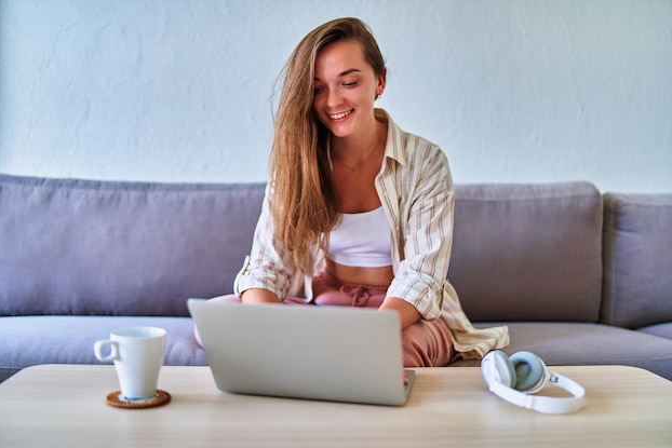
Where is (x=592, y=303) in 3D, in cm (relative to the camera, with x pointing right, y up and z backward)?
(80, -25, -229)

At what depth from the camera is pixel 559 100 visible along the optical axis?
8.48ft

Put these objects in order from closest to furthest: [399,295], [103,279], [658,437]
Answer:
[658,437] → [399,295] → [103,279]

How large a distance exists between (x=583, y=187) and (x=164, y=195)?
4.39ft

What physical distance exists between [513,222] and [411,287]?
793 mm

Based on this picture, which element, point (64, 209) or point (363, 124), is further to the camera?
point (64, 209)

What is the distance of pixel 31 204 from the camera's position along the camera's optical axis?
2.25 m

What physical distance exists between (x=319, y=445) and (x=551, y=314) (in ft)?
5.06

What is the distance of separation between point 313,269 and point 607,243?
104cm

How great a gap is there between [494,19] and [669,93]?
2.29 ft

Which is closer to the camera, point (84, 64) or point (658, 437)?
point (658, 437)

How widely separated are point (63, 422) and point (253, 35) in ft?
5.92

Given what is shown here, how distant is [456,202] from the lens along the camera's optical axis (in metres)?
2.29

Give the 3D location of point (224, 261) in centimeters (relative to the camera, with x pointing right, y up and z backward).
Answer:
(-34, -11, -222)

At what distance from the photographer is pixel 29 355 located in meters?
1.76

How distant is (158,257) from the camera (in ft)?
7.29

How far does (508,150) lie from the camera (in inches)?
102

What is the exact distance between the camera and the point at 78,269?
221cm

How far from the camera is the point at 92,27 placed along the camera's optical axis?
97.7 inches

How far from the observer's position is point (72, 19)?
2480 mm

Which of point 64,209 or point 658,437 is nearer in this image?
point 658,437

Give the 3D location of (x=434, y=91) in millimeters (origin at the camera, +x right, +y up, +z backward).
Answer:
(346, 465, -2563)

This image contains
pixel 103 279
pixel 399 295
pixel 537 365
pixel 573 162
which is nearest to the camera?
pixel 537 365
